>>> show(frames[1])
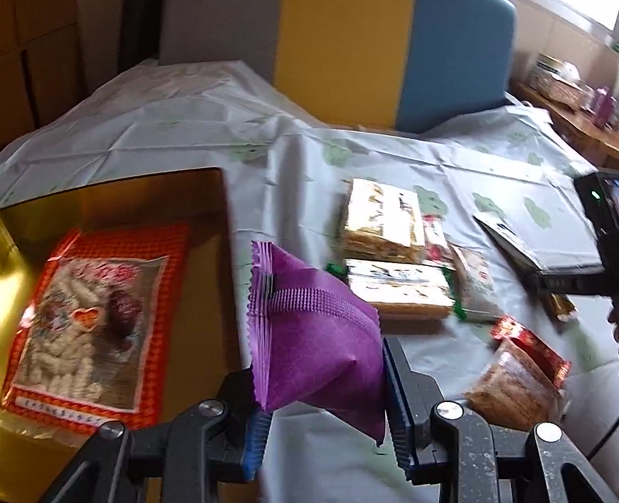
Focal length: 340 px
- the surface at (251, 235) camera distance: 31.0 cm.
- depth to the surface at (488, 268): 30.2 cm.
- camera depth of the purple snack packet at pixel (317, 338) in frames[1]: 8.6 cm.
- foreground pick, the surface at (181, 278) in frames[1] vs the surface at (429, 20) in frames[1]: The surface at (181, 278) in frames[1].
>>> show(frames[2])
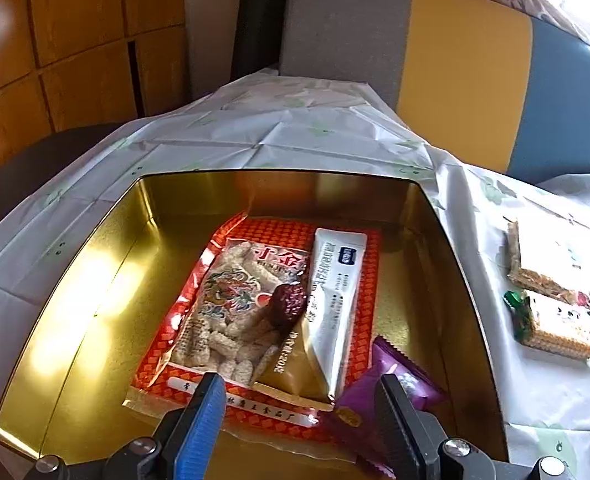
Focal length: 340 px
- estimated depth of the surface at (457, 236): 32.4 cm.
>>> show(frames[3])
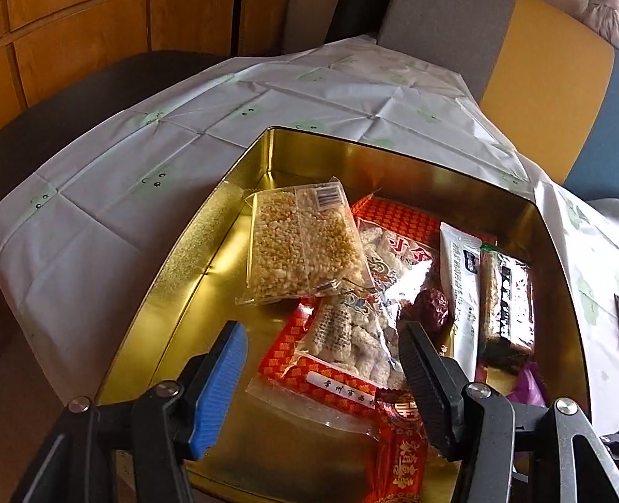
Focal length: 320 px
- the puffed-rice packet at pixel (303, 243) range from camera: 21.0 cm.
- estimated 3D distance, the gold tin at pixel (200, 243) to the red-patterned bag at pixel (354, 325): 11.7 cm.
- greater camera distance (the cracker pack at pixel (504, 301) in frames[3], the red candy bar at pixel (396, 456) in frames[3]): The cracker pack.
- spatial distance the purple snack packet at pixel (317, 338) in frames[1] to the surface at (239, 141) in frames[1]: 40.5 cm.
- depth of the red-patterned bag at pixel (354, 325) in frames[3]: 19.7 cm.
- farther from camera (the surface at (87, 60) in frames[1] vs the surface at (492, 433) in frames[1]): The surface at (87, 60) in frames[1].
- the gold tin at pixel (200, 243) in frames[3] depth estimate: 21.0 cm.
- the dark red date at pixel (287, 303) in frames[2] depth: 21.2 cm.
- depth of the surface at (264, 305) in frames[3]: 21.4 cm.
